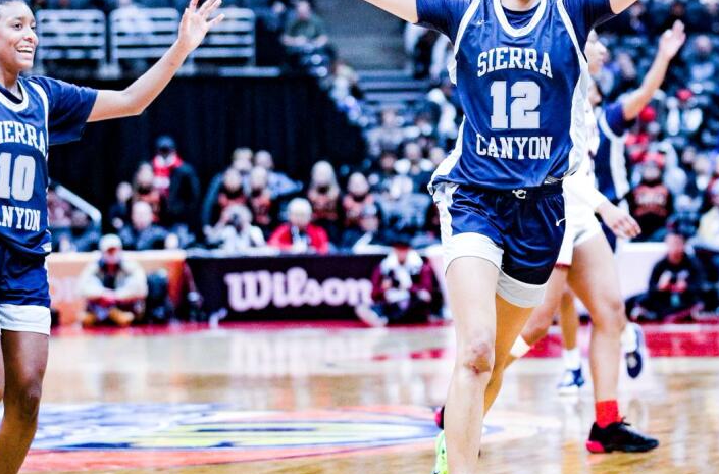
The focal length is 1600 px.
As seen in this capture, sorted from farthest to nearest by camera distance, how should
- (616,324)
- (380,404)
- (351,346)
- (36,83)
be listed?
(351,346) → (380,404) → (616,324) → (36,83)

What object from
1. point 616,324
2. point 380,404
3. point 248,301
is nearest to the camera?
point 616,324

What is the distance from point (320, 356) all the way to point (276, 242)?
15.7 ft

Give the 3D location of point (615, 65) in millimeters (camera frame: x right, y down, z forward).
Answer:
(3227, -2161, 20007)

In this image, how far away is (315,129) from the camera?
20428mm

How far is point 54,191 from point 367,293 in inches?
189

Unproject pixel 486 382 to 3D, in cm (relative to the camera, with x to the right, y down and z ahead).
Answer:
(43, 49, 543)

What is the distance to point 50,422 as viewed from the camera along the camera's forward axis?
9250 mm

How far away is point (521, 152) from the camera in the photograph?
17.8 ft

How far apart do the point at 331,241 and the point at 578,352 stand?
814cm

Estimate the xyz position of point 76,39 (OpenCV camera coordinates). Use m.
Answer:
(-3.76, -2.64, 21.55)

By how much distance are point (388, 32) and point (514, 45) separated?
64.6 ft

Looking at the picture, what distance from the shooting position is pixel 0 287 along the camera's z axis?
224 inches

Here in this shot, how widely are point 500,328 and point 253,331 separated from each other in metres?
10.7

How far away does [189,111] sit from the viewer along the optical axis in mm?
20439

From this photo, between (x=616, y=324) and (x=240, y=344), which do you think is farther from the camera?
(x=240, y=344)

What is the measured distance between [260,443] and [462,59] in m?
3.27

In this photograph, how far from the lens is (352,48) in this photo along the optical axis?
79.7 feet

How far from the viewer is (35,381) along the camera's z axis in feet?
18.7

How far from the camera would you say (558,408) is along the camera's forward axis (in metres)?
9.22

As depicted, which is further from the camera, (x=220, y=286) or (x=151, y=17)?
(x=151, y=17)

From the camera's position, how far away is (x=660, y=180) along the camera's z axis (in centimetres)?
1685

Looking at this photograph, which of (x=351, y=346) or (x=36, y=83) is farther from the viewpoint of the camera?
(x=351, y=346)
